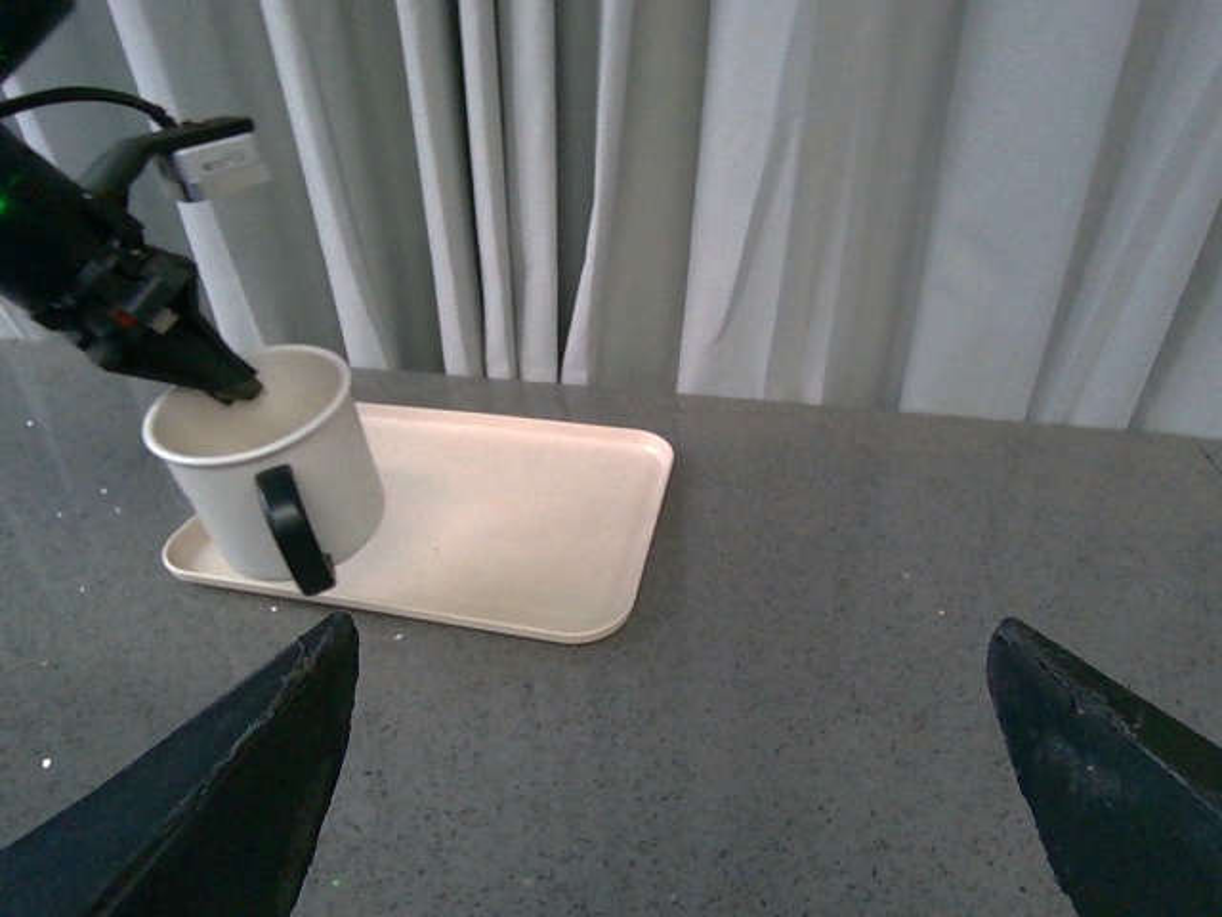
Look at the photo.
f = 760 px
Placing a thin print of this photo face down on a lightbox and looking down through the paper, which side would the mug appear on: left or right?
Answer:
right
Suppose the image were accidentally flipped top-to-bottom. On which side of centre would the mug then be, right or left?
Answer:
left
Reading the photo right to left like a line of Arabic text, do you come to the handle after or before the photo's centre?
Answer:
after
